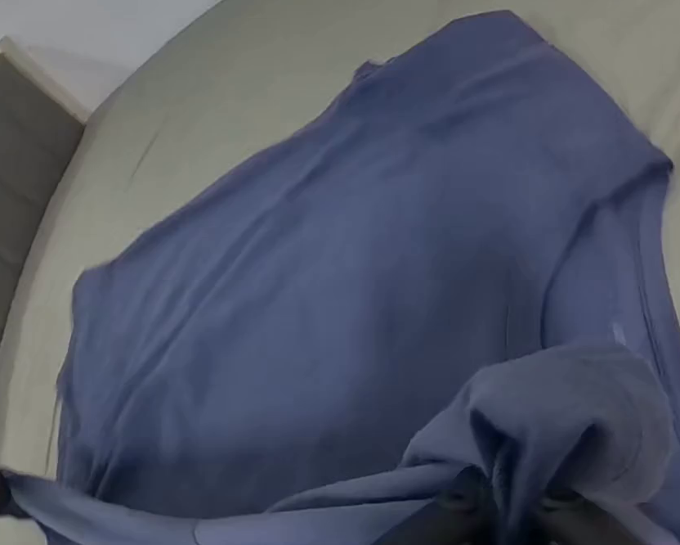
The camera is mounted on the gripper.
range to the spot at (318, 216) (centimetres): 35
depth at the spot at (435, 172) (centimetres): 31
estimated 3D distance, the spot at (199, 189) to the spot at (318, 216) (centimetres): 22
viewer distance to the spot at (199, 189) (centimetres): 52
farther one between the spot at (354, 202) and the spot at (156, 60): spot at (156, 60)
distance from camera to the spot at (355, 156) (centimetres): 36
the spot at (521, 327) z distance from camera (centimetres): 23
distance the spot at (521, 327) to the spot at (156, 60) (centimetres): 111
